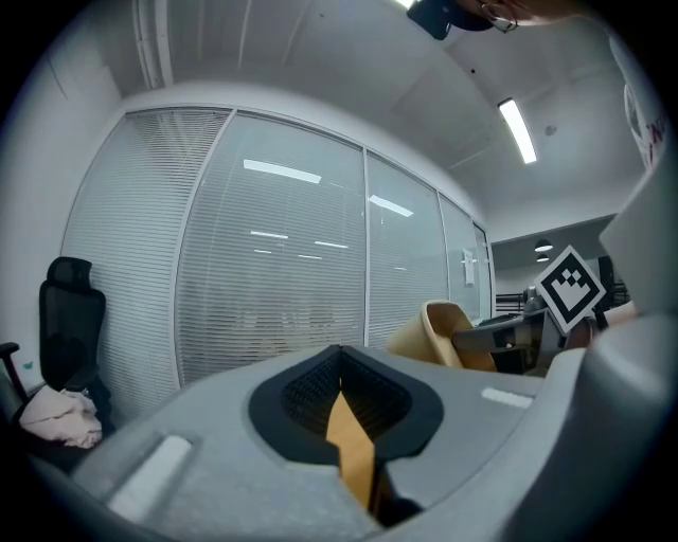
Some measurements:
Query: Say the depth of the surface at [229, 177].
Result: Around 29.6 in.
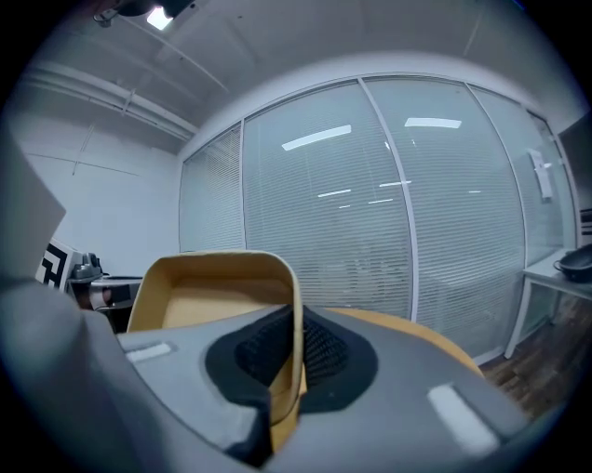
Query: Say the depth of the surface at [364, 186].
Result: Around 29.7 in.
